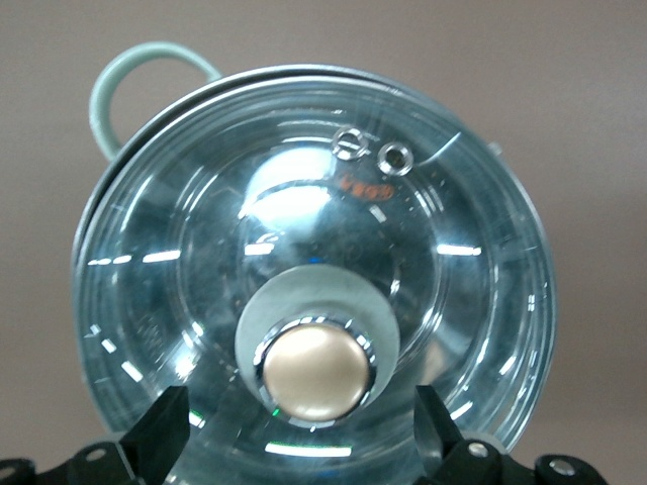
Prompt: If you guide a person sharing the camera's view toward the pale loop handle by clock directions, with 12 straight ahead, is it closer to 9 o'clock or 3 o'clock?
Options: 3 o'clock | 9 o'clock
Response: 9 o'clock

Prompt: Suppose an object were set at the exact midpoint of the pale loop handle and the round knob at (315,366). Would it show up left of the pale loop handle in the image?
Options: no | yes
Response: no

